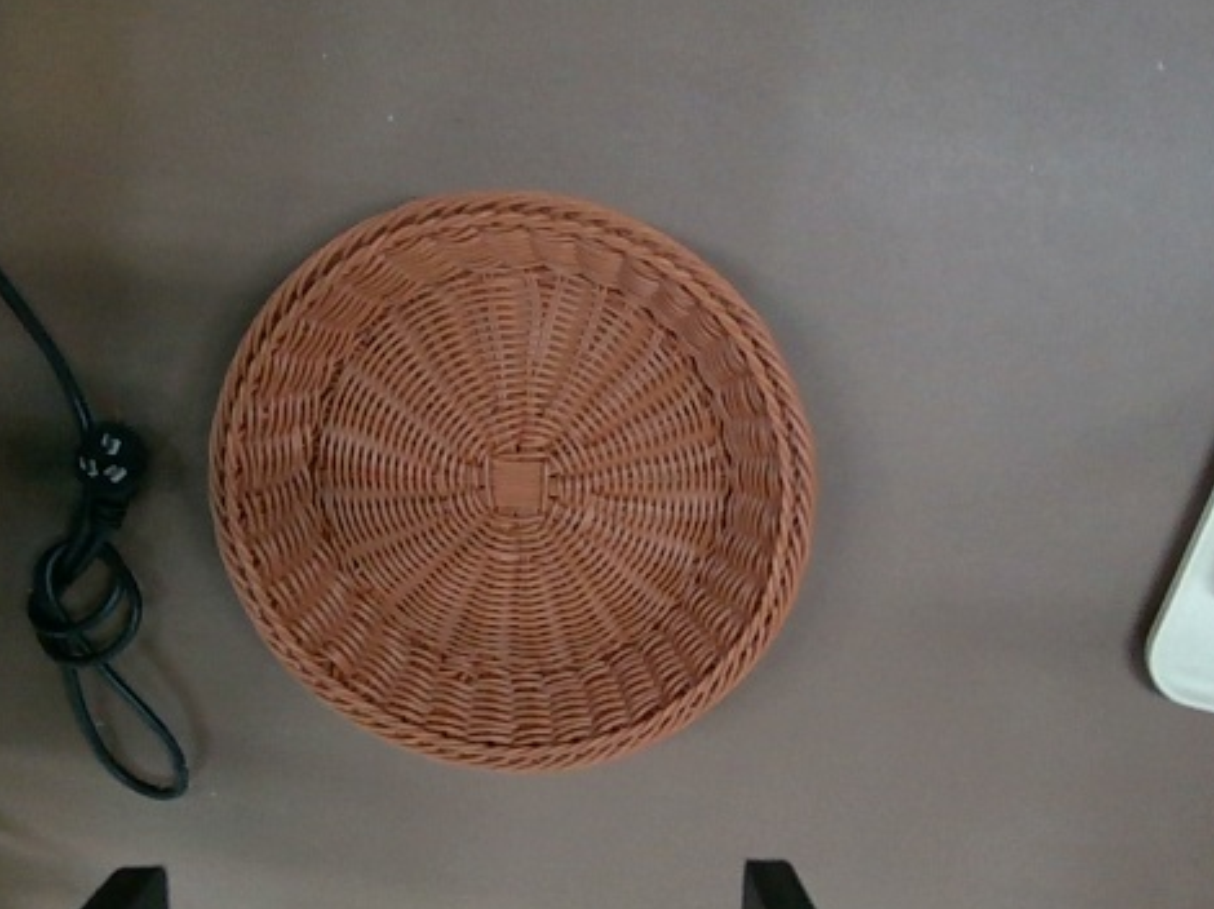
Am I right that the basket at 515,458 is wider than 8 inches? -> Yes
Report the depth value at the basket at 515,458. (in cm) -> 52.0 centimetres, roughly.
